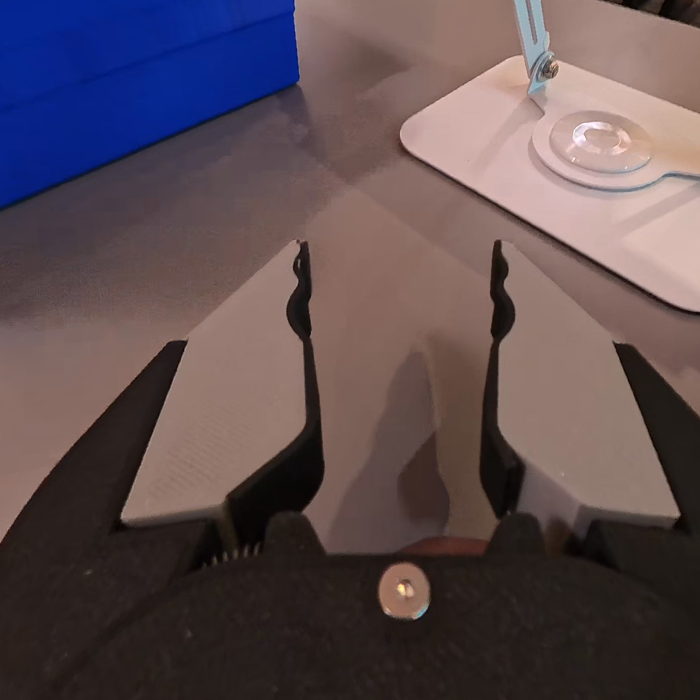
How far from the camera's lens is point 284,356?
0.091 meters

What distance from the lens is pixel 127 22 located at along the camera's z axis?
0.777ft

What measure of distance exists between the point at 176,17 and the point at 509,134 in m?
0.215

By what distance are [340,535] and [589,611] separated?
131mm

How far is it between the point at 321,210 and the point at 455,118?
122mm

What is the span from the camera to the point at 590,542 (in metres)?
0.063

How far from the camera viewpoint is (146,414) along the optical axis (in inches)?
3.22

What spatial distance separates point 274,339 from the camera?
9.5 centimetres

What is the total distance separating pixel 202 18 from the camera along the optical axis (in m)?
0.254

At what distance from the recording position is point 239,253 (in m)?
0.247

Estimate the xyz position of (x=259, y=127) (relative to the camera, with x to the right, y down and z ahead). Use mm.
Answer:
(-63, -160, 304)

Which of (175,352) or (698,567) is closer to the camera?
(698,567)

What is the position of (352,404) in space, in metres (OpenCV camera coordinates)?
(0.002, 0.021, 0.196)

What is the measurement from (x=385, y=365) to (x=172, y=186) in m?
0.184

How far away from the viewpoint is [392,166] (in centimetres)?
27.0

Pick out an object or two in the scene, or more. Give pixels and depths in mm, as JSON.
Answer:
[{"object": "grey bench", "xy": [360, 157], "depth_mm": 278}, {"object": "blue bin", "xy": [73, 65], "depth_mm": 240}]
